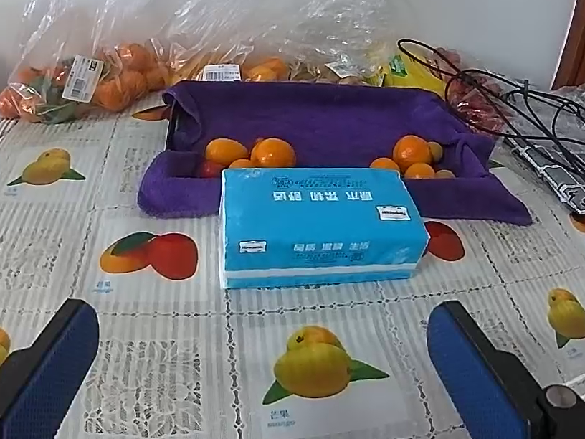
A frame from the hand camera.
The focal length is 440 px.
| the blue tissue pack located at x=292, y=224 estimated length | 15.5 cm |
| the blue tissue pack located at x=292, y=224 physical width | 9.3 cm |
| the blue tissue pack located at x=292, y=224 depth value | 31.6 cm |
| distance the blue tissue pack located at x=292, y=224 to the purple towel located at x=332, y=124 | 26.0 cm |
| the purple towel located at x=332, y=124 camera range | 54.5 cm |
